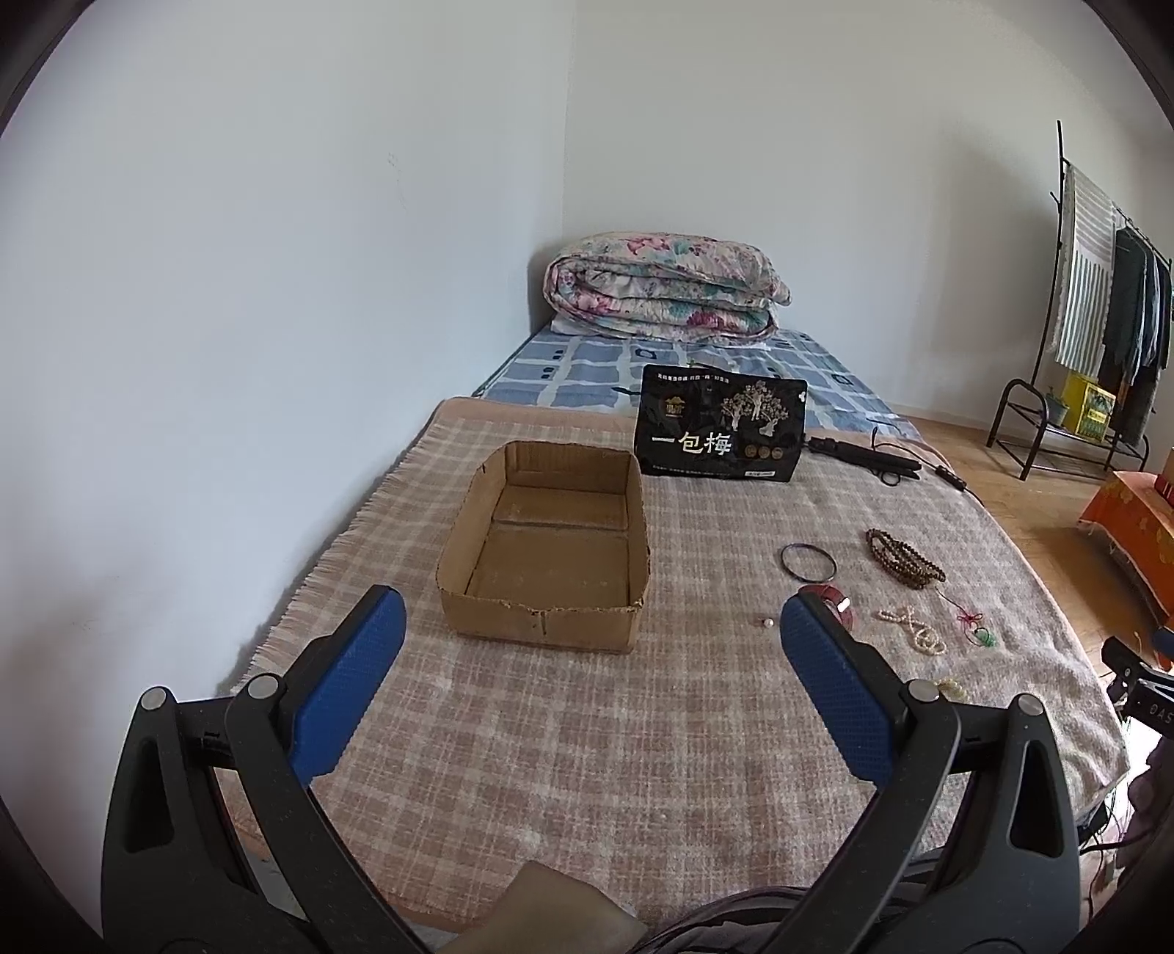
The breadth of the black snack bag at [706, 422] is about 14.6 cm.
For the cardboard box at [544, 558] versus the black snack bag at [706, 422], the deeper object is the black snack bag.
